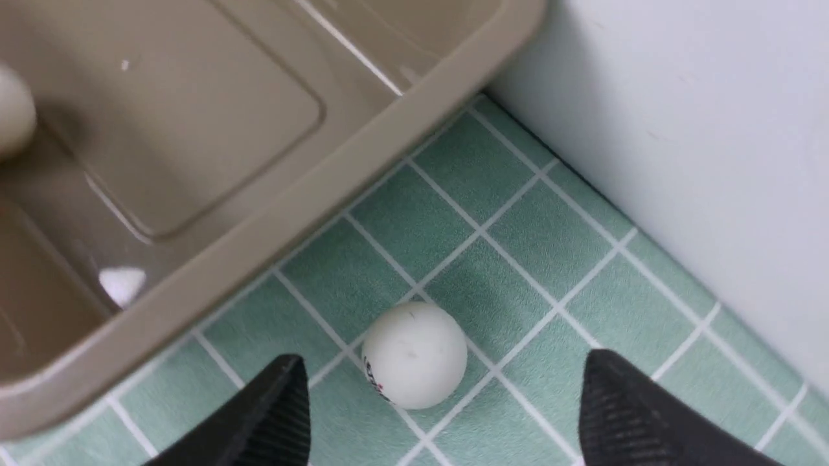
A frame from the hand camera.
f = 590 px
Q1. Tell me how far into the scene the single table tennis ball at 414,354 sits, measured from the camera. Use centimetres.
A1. The depth is 20.7 cm.

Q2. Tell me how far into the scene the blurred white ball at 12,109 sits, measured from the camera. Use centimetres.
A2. The depth is 24.4 cm.

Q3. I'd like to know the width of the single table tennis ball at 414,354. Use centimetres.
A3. Something like 3.7 cm.

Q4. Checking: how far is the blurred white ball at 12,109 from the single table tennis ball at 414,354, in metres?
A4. approx 0.196 m

